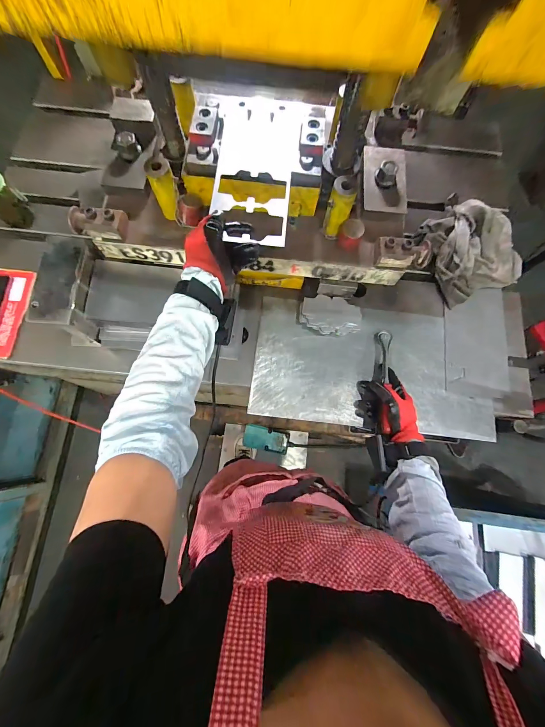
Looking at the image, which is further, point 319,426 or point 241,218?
point 319,426

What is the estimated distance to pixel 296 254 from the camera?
0.536 m

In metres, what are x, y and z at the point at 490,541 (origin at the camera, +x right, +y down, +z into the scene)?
(0.887, 0.724, 1.204)

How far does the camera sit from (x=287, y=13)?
14.1 cm

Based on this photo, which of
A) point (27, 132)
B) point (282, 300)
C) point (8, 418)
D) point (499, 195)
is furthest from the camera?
point (8, 418)

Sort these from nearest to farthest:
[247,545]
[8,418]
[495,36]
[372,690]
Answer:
1. [495,36]
2. [372,690]
3. [247,545]
4. [8,418]

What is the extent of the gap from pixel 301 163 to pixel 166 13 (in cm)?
38.7

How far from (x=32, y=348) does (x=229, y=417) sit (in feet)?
2.666

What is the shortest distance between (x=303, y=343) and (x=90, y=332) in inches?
16.67

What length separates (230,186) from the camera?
0.487 metres

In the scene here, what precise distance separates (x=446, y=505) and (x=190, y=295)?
456mm

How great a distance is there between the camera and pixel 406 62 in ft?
0.506

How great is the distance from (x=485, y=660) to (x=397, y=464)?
0.292m

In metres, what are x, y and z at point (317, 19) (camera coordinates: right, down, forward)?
(0.021, -0.165, 0.142)

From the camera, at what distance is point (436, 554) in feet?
1.220

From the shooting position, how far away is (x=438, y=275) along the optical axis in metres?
0.666

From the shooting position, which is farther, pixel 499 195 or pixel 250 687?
pixel 499 195

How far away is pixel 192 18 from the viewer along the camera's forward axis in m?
0.146

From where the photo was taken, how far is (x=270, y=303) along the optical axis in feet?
2.149

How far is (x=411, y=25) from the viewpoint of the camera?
0.140 m

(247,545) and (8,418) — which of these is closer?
(247,545)

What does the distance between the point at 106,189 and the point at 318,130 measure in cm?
39.5

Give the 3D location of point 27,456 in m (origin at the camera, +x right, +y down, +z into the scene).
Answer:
(-1.035, 0.393, 1.248)
